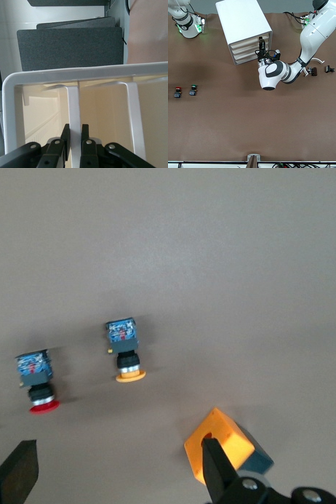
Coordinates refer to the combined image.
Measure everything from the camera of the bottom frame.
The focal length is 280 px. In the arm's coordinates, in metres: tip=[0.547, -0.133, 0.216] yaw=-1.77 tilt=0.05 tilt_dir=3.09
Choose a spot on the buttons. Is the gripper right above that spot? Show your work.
Buttons: pixel (131, 375)
Where the gripper would land: (127, 363)
Gap right in the image ~ 0.005 m
Gap up in the image ~ -0.016 m
Image right, in the arm's axes = (cos(yaw), sin(yaw)) = (cos(-1.77), sin(-1.77)) = (-0.198, -0.980)
Image up, in the arm's axes = (-sin(yaw), cos(yaw)) = (0.980, -0.198)
Move = gap right * image right + gap up * image up = 0.005 * (-0.198, -0.980) + (-0.016) * (0.980, -0.198) = (-0.017, -0.002) m
Goal = tip + move = (0.547, -0.133) + (-0.017, -0.002) = (0.530, -0.135) m
Length of the move = sqrt((-0.017)**2 + (-0.002)**2) = 0.017 m
Lined up (within 0.02 m)? 0.017 < 0.02, so yes
